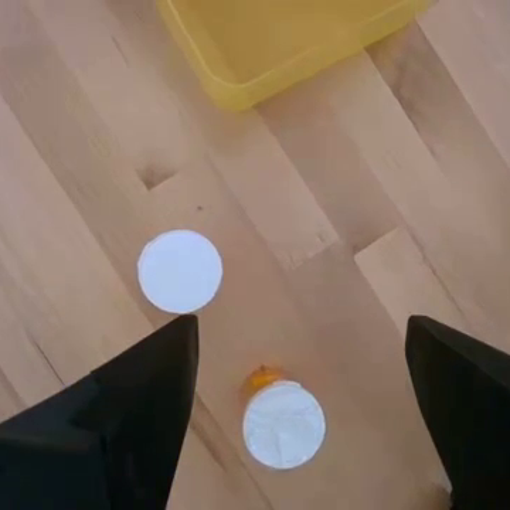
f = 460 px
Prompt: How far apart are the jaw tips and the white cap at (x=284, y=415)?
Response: 15.2cm

